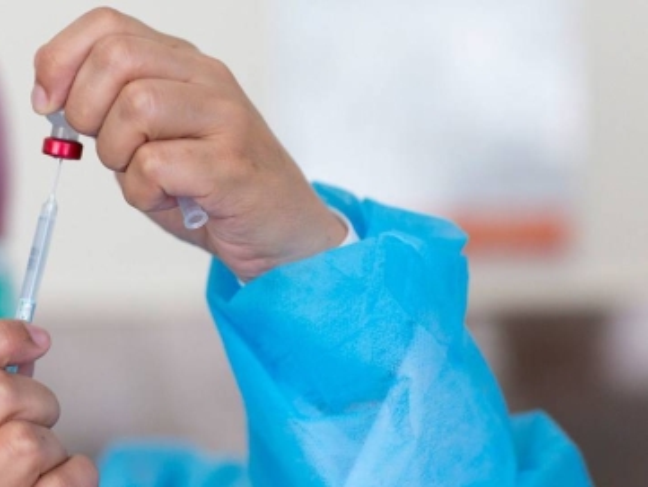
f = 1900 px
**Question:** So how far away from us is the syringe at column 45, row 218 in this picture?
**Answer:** ~626 mm

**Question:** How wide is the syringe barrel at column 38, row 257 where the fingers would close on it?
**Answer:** ~5 mm

